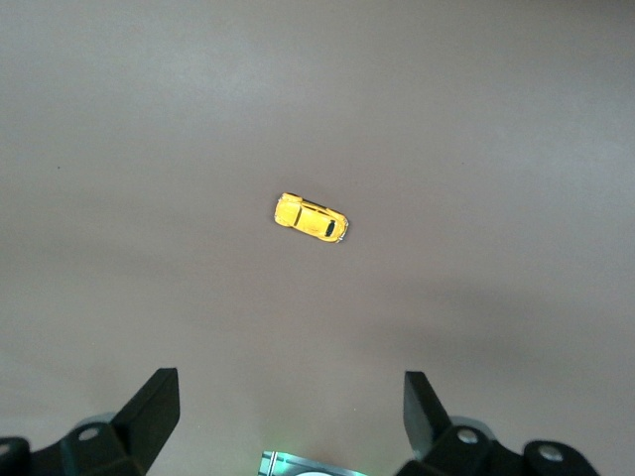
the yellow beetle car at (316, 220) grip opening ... 44 mm
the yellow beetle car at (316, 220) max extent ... 106 mm
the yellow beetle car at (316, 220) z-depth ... 554 mm
